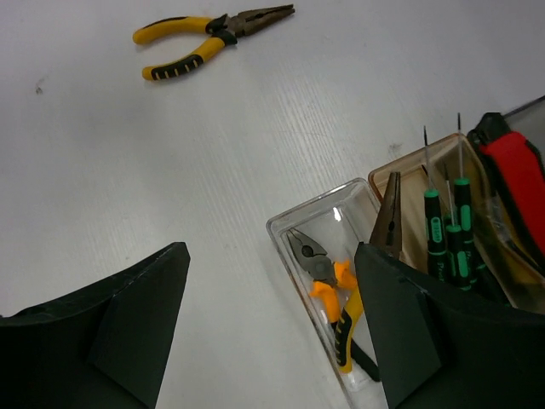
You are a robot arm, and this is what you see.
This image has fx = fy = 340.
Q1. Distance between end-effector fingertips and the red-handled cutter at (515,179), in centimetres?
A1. 20.5 centimetres

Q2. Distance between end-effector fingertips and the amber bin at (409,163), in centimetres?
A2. 14.8 centimetres

